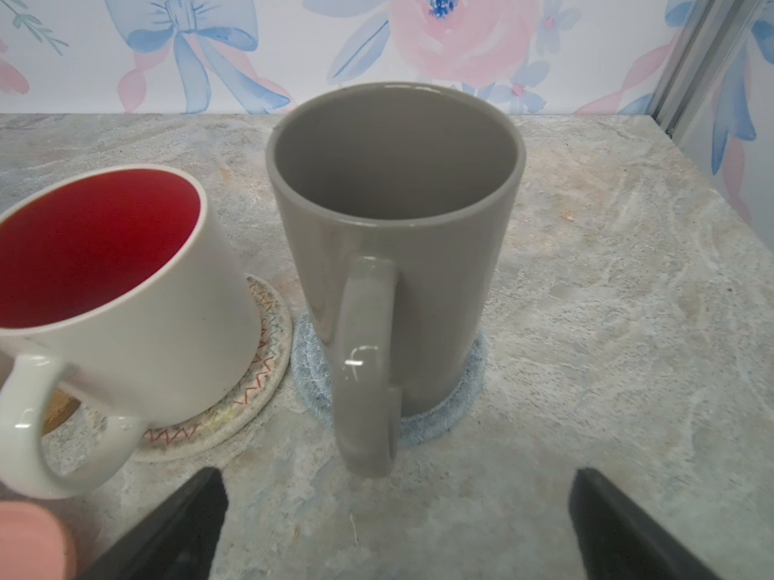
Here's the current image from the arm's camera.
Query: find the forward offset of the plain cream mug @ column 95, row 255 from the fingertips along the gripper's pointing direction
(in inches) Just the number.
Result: 3.9
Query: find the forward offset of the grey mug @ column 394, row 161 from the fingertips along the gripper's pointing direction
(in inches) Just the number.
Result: 3.9
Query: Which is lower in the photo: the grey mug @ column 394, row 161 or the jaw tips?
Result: the jaw tips
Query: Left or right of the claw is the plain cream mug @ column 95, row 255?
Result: left
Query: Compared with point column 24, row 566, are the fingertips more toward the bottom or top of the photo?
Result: top
